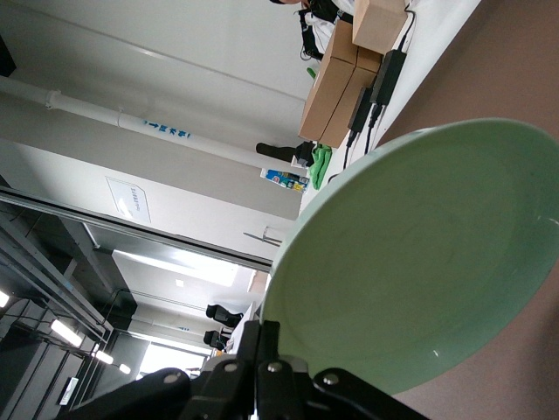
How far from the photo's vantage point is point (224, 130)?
110.76 inches

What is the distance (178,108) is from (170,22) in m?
0.662

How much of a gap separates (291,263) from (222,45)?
2.433 m

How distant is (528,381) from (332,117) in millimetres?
824

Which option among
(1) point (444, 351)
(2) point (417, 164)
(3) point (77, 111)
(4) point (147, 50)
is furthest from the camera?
(3) point (77, 111)

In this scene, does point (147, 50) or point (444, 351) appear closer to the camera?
point (444, 351)

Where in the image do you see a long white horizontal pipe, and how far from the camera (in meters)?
[132, 122], 2.565 meters

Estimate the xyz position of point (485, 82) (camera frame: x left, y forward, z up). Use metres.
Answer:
(-0.225, 0.371, 0.145)

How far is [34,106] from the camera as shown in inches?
103.18

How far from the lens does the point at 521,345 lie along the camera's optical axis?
23.8 centimetres

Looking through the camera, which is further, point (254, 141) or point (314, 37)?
point (254, 141)

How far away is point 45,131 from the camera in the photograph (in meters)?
2.560

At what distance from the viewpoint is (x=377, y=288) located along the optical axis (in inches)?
7.92

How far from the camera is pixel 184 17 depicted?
2166 millimetres

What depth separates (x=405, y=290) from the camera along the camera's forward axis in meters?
0.207

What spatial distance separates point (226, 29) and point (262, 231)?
4.831ft

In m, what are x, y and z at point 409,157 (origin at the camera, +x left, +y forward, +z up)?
(-0.055, 0.147, 0.024)

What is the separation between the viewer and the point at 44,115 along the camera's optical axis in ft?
8.555
